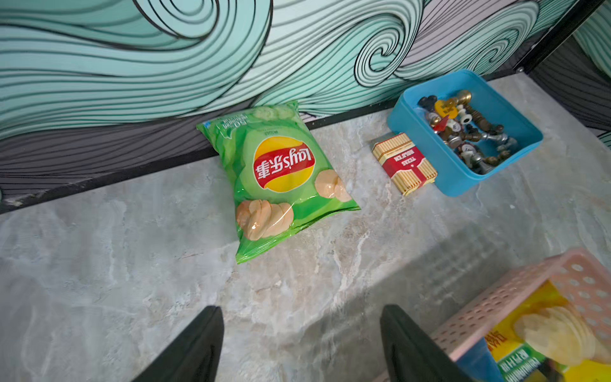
> Give me the depth of the shallow pink perforated plastic basket @ 495,298. Give it in centimetres.
25.3
> Depth to the small red-and-cream card box @ 405,161, please. Give it in centimetres.
35.7
> From where this photo was taken, how far away is the spot at 454,268? Give it in centimetres.
30.8
> From where this photo was taken, how far away is the spot at 318,322? Give it in centimetres.
26.5
> Which object has the greater depth, the spot at 115,156 or the spot at 534,363?
spot at 115,156
> Need depth of the spot at 143,367 from the camera. Give it in centimetres.
23.2
> What's the camera depth reading for the spot at 61,33? Give it in centimetres.
20.4
> What is the Euclidean distance between the shallow pink perforated plastic basket @ 495,298 and the spot at 454,268? Give it in centimetres.
5.8
